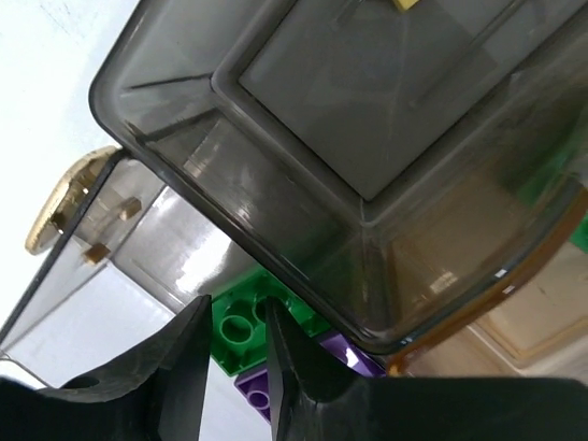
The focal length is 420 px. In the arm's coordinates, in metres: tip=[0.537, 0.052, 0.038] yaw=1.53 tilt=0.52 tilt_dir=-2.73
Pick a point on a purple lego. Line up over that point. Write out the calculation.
Purple lego: pixel (252, 382)
Where the gripper would land: (238, 304)
Error right in the image ≈ 0.006 m
Error up in the image ≈ -0.029 m
Image right, in the arm's axes = (cos(yaw), sin(yaw)) = (cos(1.53), sin(1.53)) = (0.041, 0.999)
Image up, in the arm's axes = (-sin(yaw), cos(yaw)) = (-0.999, 0.041)
Move = error right × image right + error up × image up = 0.006 × (0.041, 0.999) + (-0.029) × (-0.999, 0.041) = (0.029, 0.005) m
Goal = tip + move = (0.537, 0.052) + (0.029, 0.005) = (0.566, 0.057) m
Distance to move = √(0.029² + 0.005²) = 0.029 m
Lined up before the move (within 0.02 m)? 0.029 ≥ 0.02, so no
